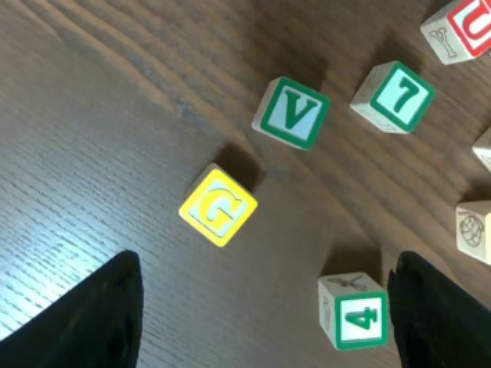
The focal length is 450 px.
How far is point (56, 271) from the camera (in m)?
0.244
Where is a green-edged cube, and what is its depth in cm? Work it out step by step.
Pixel: (393, 97)
Edges: (365, 79), (420, 116)
Size in pixels = sqrt((420 - 365)**2 + (116 - 79)**2) = 66 px
Actual size ~ 3.8 cm
Depth = focal length * actual size / size in pixels = 450 * 3.8 / 66 = 25.9 cm
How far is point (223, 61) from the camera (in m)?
0.259
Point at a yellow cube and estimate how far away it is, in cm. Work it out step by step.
Pixel: (219, 208)
Edges: (197, 230), (236, 181)
Size in pixels = sqrt((236 - 197)**2 + (230 - 181)**2) = 63 px
Actual size ~ 3.1 cm
Depth = focal length * actual size / size in pixels = 450 * 3.1 / 63 = 22.1 cm
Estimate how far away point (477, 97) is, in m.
0.285
